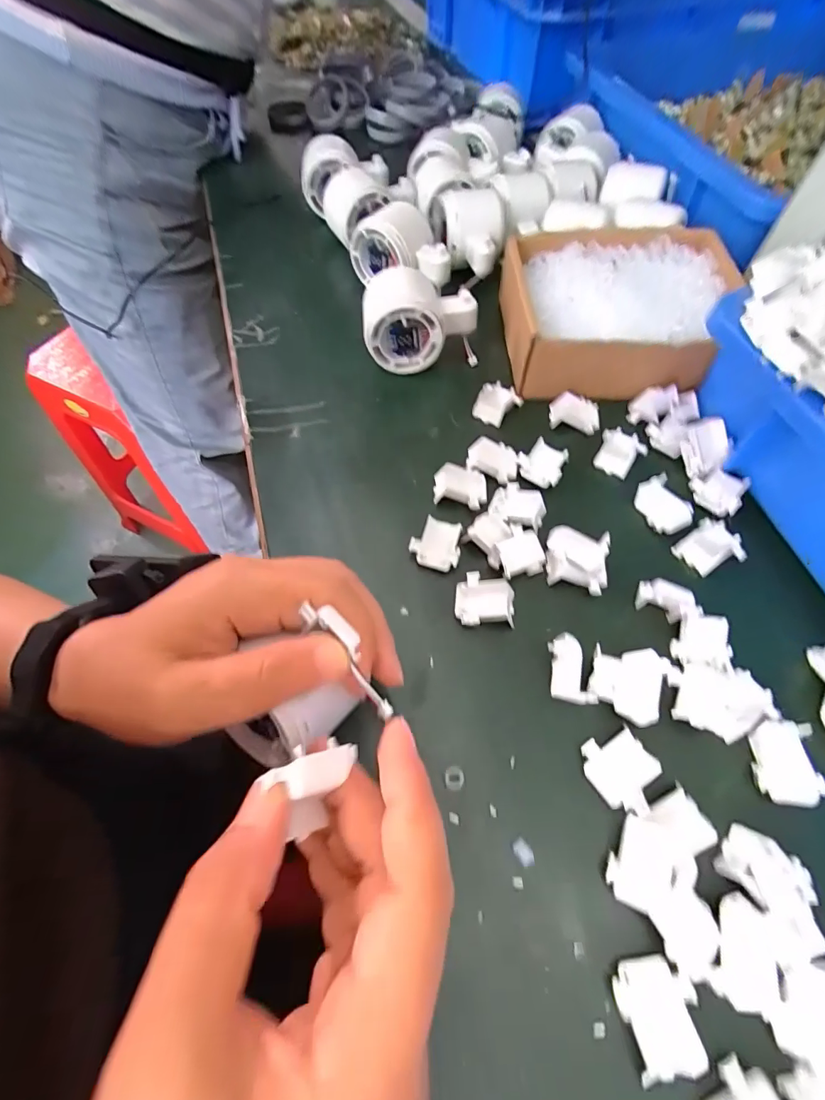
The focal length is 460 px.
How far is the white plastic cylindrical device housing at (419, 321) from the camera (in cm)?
35.2
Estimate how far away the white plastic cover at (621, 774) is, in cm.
21.6
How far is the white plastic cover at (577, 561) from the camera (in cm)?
27.4
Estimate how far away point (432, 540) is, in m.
0.271
